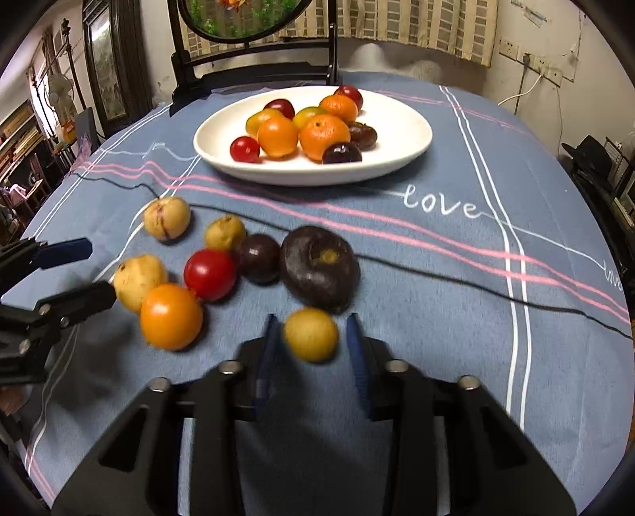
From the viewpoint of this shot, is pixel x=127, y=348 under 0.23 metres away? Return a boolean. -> True
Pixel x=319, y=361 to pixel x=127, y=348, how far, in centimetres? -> approx 12.4 centimetres
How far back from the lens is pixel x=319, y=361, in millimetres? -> It's about 115 millimetres away.
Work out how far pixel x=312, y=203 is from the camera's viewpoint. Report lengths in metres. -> Roughly 0.180 metres from the viewpoint.
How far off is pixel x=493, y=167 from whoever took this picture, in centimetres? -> About 20.3 centimetres.
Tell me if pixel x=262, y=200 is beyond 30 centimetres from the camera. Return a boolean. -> False
